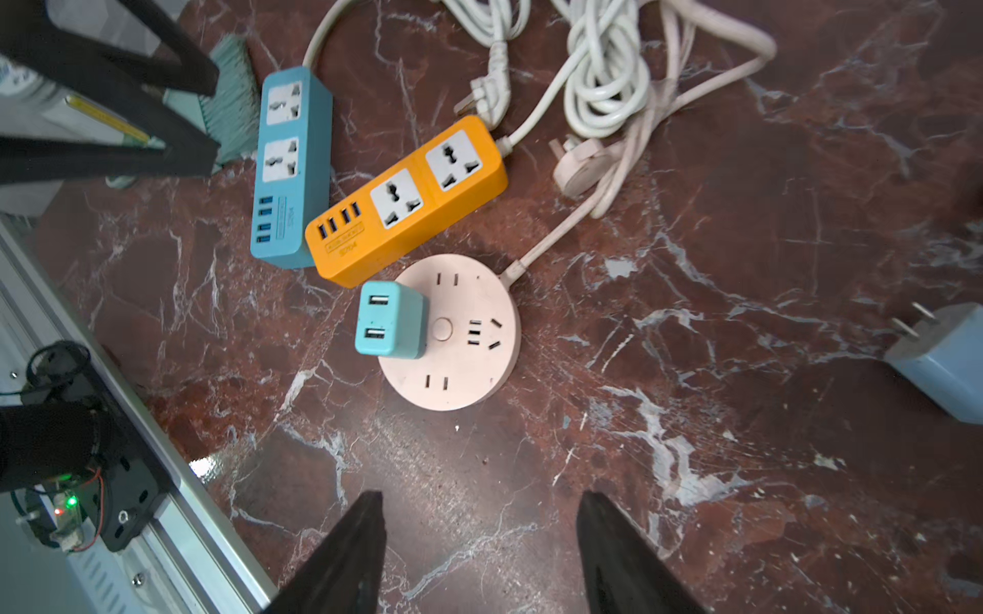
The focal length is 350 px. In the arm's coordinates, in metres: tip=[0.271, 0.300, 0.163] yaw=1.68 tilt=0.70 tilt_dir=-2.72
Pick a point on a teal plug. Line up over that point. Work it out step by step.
Teal plug: pixel (390, 333)
Spot straight below the gripper: (536, 432)
Offset right in the picture ≈ -0.073 m
Offset up in the picture ≈ 0.055 m
Picture right, in the arm's axes = (cos(yaw), sin(yaw)) = (cos(1.68), sin(1.68)) = (-0.109, 0.994)
Picture up, in the arm's axes = (-sin(yaw), cos(yaw)) = (-0.994, -0.109)
Move = offset right × picture right + offset up × picture up = -0.073 × (-0.109, 0.994) + 0.055 × (-0.994, -0.109) = (-0.047, -0.079) m
New position = tip + move = (0.271, 0.300) + (-0.047, -0.079) = (0.224, 0.221) m
Length of the move = √((-0.047)² + (-0.079)²) = 0.092 m
Lined up before the move (within 0.02 m)? 0.092 ≥ 0.02, so no
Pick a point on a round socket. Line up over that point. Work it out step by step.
Round socket: pixel (466, 363)
Spot straight below the gripper: (536, 432)
Offset right in the picture ≈ -0.043 m
Offset up in the picture ≈ 0.042 m
Picture right, in the arm's axes = (cos(yaw), sin(yaw)) = (cos(1.68), sin(1.68)) = (-0.109, 0.994)
Picture up, in the arm's axes = (-sin(yaw), cos(yaw)) = (-0.994, -0.109)
Move = offset right × picture right + offset up × picture up = -0.043 × (-0.109, 0.994) + 0.042 × (-0.994, -0.109) = (-0.037, -0.047) m
New position = tip + move = (0.271, 0.300) + (-0.037, -0.047) = (0.234, 0.253) m
Length of the move = √((-0.037)² + (-0.047)²) = 0.060 m
Lined up before the move (within 0.02 m)? 0.060 ≥ 0.02, so no
